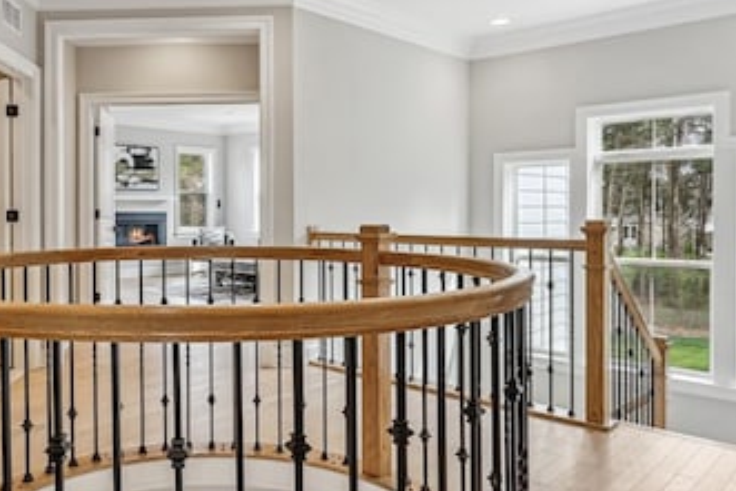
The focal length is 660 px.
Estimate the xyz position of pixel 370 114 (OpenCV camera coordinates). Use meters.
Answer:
(-0.01, -1.05, 5.31)

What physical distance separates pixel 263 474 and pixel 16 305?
1.91 m

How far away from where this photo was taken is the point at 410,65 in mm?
5759

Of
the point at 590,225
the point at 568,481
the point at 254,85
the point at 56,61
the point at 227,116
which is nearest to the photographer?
the point at 568,481

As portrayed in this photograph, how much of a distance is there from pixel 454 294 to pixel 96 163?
4.04 meters

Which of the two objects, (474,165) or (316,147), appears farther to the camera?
(474,165)

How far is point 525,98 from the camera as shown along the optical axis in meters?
6.35

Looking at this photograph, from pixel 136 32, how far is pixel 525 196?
12.7 ft

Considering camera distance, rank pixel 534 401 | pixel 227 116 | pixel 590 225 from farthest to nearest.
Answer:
pixel 227 116 > pixel 534 401 > pixel 590 225

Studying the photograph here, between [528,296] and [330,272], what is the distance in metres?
3.22

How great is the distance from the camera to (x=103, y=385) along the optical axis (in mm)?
3761

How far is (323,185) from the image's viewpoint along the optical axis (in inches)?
190

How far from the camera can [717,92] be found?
5494 mm

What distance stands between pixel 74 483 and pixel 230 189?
9.40m

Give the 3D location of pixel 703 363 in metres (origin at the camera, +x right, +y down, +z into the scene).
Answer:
(2.51, 0.89, 5.76)

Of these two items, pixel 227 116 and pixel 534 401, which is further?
pixel 227 116

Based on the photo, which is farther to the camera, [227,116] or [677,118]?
[227,116]

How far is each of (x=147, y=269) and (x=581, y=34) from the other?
7.42 meters

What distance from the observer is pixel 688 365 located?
5833mm

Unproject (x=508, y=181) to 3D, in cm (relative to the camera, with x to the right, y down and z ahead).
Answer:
(125, -62, 653)

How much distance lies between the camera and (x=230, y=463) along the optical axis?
2787 mm

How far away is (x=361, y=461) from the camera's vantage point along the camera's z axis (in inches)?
107

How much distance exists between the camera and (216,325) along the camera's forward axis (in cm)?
116
